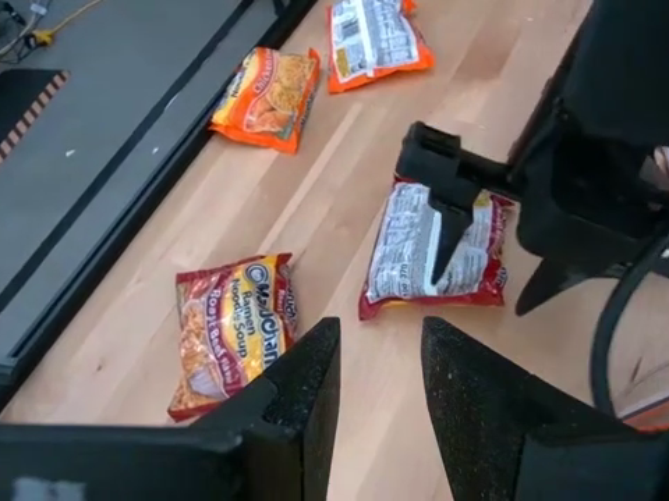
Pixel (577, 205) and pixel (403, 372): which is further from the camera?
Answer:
pixel (403, 372)
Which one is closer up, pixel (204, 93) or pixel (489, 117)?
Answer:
pixel (489, 117)
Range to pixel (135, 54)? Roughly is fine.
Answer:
roughly 2.2 m
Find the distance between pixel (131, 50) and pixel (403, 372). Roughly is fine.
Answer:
roughly 2.4 m
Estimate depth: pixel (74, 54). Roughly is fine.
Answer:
roughly 2.3 m
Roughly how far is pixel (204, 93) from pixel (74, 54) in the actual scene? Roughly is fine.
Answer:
roughly 1.0 m
